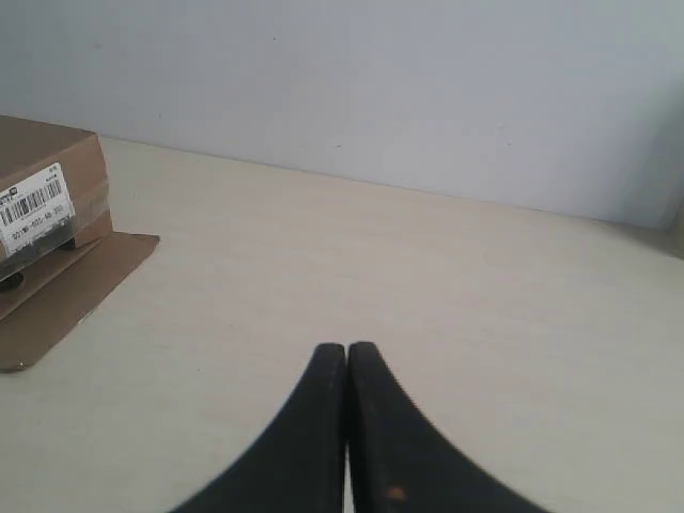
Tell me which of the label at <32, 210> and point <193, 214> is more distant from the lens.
point <193, 214>
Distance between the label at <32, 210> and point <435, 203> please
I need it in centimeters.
44.3 centimeters
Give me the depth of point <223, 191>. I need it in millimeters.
621 millimeters
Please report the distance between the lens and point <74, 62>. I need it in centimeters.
67.4 centimeters
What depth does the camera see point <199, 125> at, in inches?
27.2 inches
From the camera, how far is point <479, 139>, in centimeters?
63.8 centimeters
